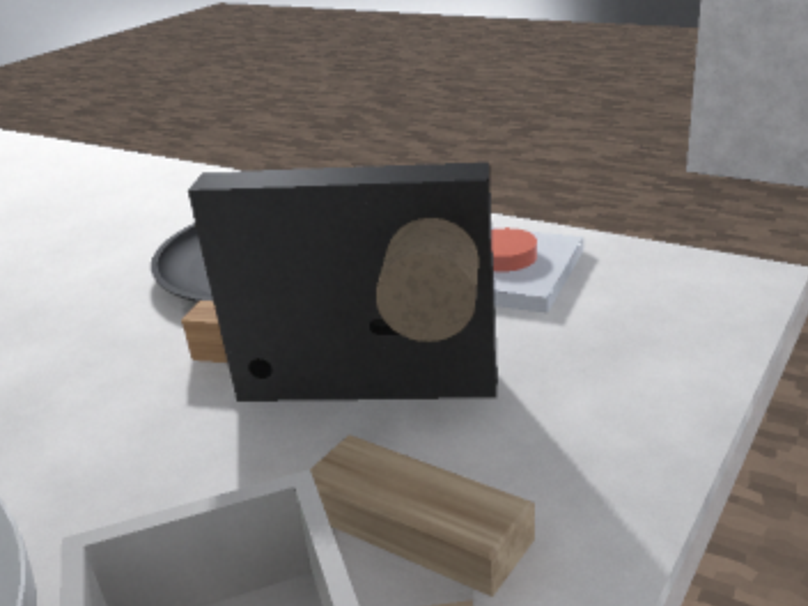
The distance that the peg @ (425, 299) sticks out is 1.3 inches.
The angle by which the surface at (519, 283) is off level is 2 deg.
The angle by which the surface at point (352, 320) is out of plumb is 0 deg.
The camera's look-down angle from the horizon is 29 deg.
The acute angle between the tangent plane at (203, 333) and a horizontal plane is 88 deg.
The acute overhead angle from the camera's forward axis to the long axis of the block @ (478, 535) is 52 deg.
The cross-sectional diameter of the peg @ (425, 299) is 1.5 inches.
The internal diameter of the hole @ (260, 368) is 0.4 inches.
